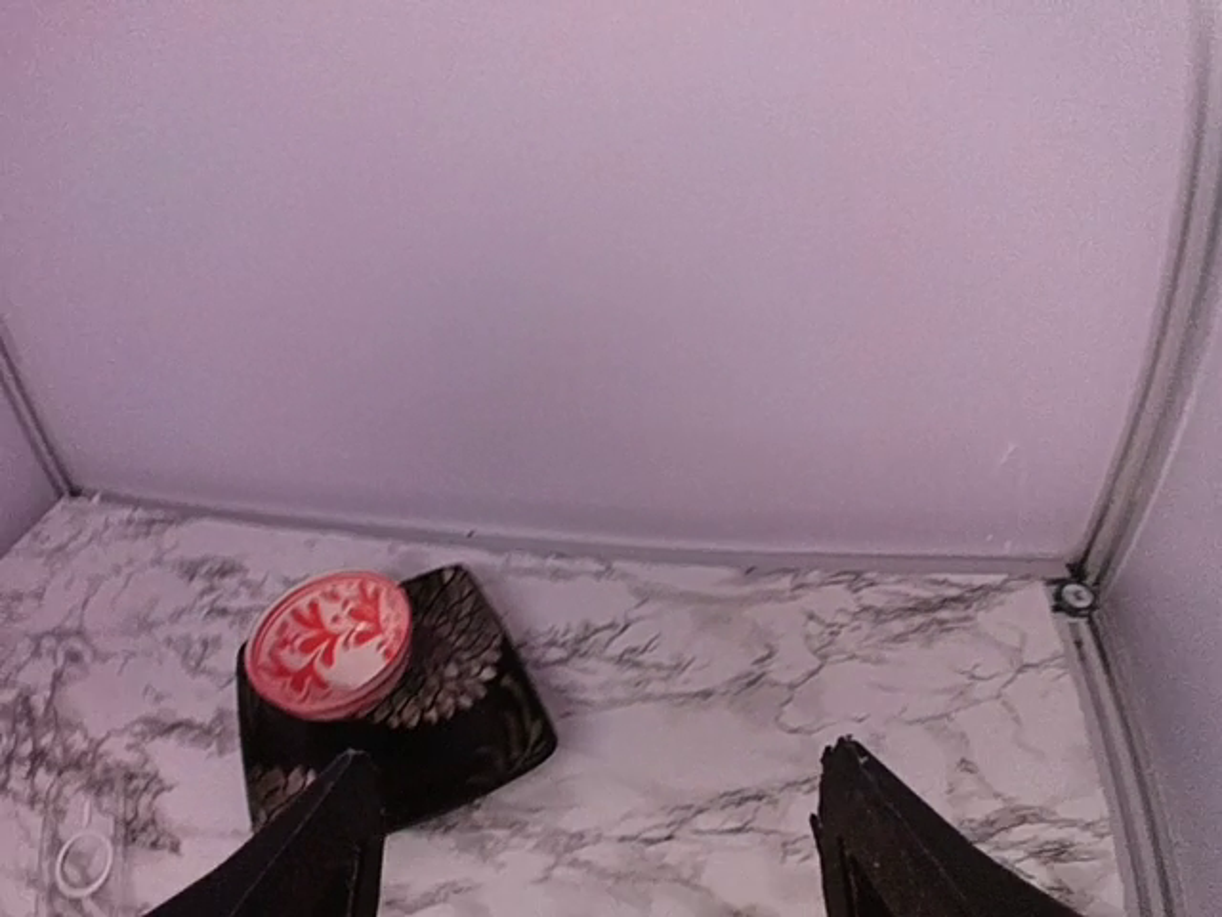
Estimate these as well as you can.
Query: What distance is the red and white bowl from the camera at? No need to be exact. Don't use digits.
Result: Forty-two centimetres
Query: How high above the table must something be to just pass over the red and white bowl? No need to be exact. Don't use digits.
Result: Seven centimetres
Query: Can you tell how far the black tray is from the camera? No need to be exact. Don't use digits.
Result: Thirty-eight centimetres
